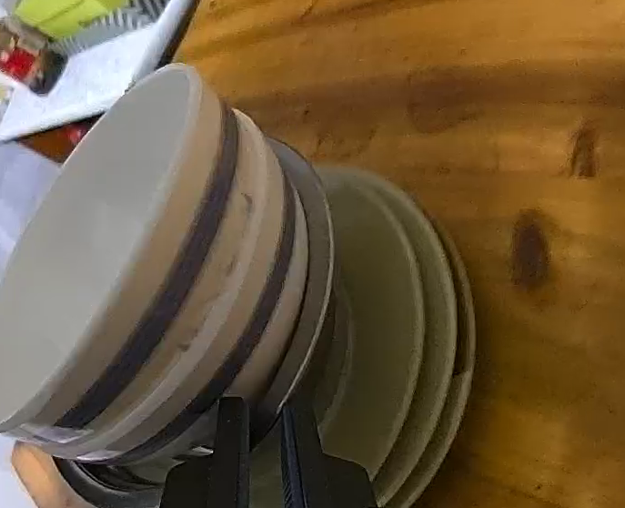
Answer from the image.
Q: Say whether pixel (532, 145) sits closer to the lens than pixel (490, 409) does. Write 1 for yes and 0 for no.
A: 0
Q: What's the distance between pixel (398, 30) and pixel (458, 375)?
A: 17.4 centimetres
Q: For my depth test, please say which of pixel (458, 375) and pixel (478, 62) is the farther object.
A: pixel (478, 62)
